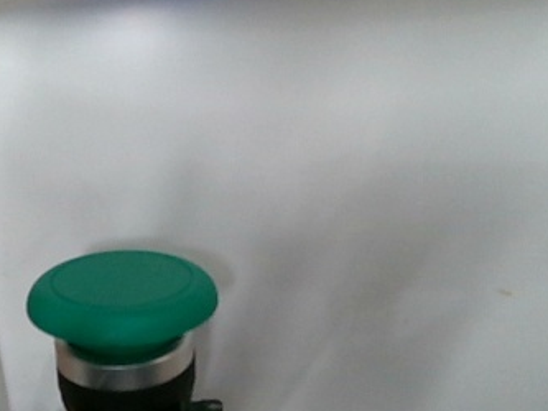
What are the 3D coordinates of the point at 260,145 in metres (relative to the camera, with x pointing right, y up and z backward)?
(-0.004, 0.016, -0.170)

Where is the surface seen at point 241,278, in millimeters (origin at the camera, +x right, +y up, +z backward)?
(-9, -20, -177)

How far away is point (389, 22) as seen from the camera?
16.3 cm

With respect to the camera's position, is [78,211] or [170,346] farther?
[78,211]

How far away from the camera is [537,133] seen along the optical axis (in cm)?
16.9

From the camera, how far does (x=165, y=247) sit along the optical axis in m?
0.176

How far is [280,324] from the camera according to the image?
0.180 meters

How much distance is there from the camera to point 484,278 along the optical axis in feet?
0.579

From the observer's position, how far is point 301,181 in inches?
6.76

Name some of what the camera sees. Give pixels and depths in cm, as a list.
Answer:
- button (122,303): 13.0 cm

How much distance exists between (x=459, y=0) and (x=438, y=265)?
0.217 ft

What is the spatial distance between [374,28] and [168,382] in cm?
9.8

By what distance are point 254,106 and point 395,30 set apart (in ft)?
0.127

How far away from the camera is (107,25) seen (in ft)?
0.539

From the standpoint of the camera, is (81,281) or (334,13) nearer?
(81,281)

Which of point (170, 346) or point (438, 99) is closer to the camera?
point (170, 346)

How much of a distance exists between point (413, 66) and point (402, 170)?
26mm

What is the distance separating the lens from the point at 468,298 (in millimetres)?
178
